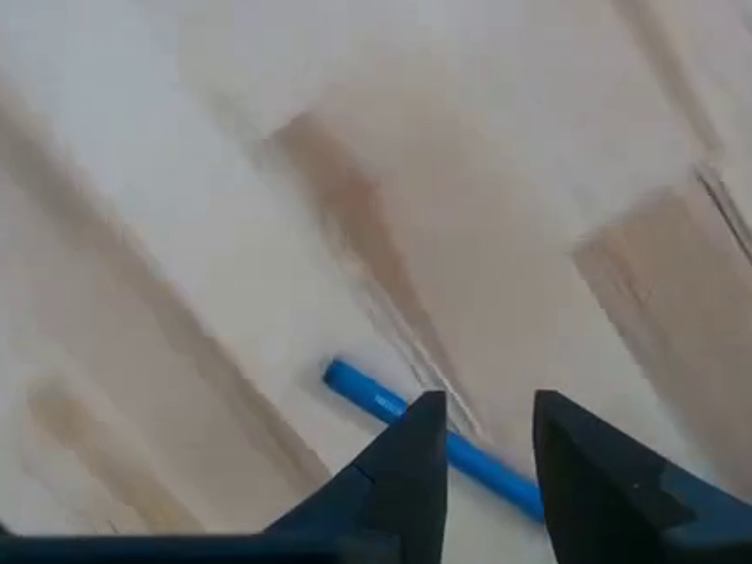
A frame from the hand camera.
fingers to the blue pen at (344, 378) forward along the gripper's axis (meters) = 0.042
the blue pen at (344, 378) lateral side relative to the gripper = left
